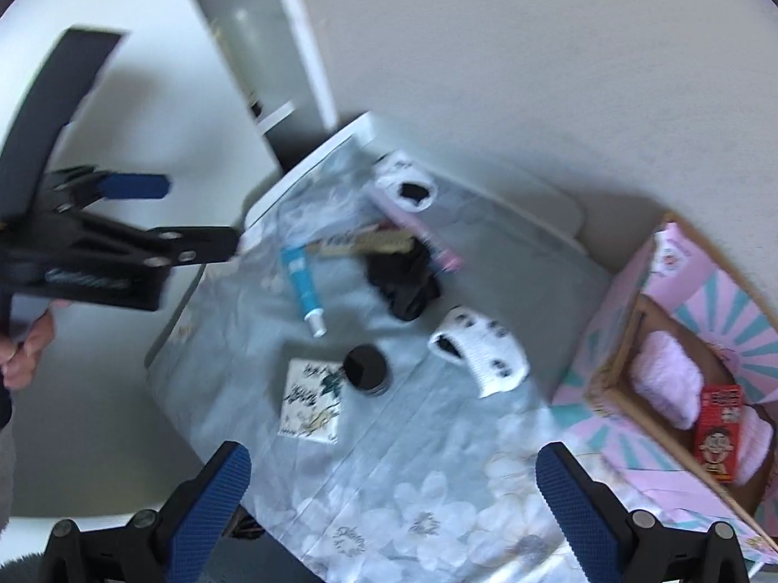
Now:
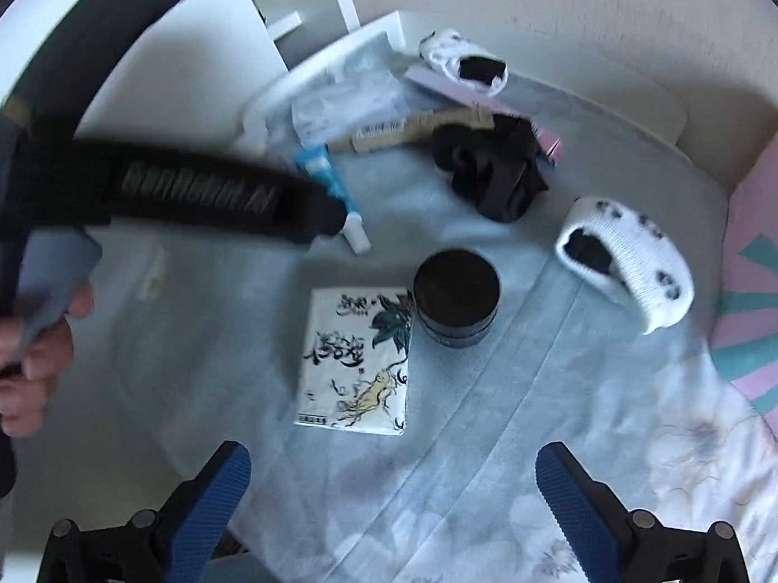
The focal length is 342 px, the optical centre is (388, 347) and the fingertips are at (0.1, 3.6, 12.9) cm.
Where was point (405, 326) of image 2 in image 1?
[339, 385]
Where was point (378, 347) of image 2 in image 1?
[324, 396]
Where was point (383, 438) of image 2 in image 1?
[326, 444]
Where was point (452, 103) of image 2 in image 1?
[390, 221]
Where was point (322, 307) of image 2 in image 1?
[295, 371]
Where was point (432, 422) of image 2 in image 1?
[352, 437]
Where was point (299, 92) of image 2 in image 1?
[285, 196]
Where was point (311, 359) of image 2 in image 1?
[288, 399]
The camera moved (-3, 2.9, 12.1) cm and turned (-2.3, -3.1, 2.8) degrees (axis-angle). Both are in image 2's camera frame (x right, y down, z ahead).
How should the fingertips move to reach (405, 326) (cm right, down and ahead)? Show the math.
In image 1: (339, 385)
Lens distortion: small
Without the rotation = (339, 385) rotated by (2.3, 3.1, -2.8) degrees = (359, 373)
Parallax in y = 373 − 326 = 47 px
Pixels from centre = 373 − 347 = 26 px
Depth = (focal length × move down − pixels from centre × move ahead) / parallax = (342 × 2.9 − 26 × 12.1) / 47 = (991.8 − 314.6) / 47 = 677.2 / 47 = 14.4 cm
Right of the camera = (x − centre x) × depth / focal length = (405 − 388) × 14.4 / 342 = 0.7 cm
Down from the camera = (y − centre y) × depth / focal length = (326 − 347) × 14.4 / 342 = -0.9 cm
Offset = (right, down, depth) − fingertips = (0.7, -0.9, 14.4) − (0.1, 3.6, 12.9) = (0.6, -4.5, 1.5) cm
Is that point where the fingertips would close? no
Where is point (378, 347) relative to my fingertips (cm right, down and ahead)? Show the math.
In image 1: (324, 396)
Lens distortion: too large to triangulate
Estimated depth ≈ 14.1 cm
Right of the camera = (x − centre x) × depth / focal length = (378 − 388) × 14.1 / 342 = -0.4 cm
Down from the camera = (y − centre y) × depth / focal length = (347 − 347) × 14.1 / 342 = 0.0 cm
Offset = (right, down, depth) − fingertips = (-0.4, 0.0, 14.1) − (0.1, 3.6, 12.9) = (-0.5, -3.6, 1.2) cm
Is that point where the fingertips would close? no
